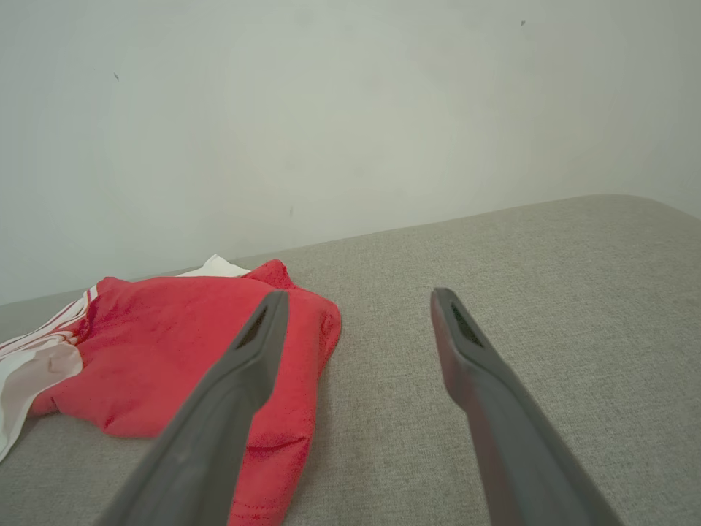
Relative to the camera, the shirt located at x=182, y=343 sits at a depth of 27.6 cm.
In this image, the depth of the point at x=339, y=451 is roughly 19.8 cm.
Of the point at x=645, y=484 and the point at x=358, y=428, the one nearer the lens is the point at x=645, y=484.
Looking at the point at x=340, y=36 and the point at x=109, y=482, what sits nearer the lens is the point at x=109, y=482.
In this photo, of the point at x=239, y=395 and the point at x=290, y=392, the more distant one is the point at x=290, y=392.
